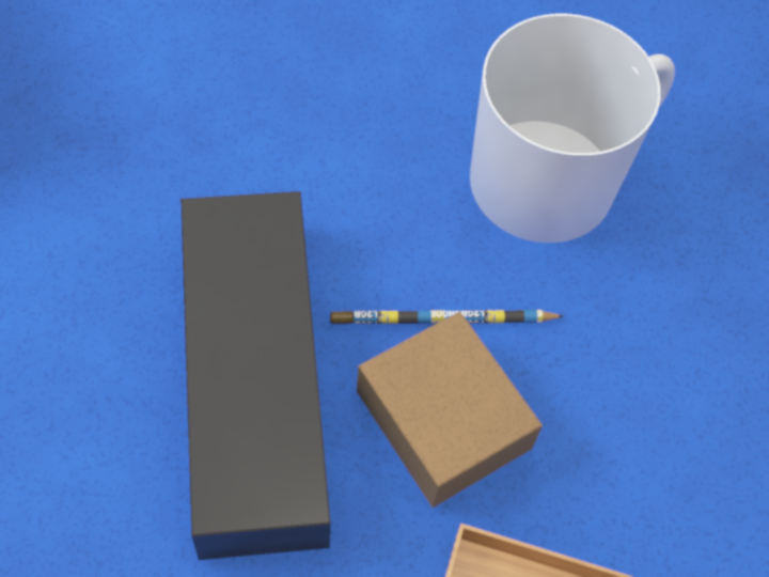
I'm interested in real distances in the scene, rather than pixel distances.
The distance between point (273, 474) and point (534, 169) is 20.9cm.
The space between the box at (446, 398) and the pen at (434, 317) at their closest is 0.8cm.
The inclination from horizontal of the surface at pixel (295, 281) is 0°.
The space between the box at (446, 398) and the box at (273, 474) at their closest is 2.1cm.
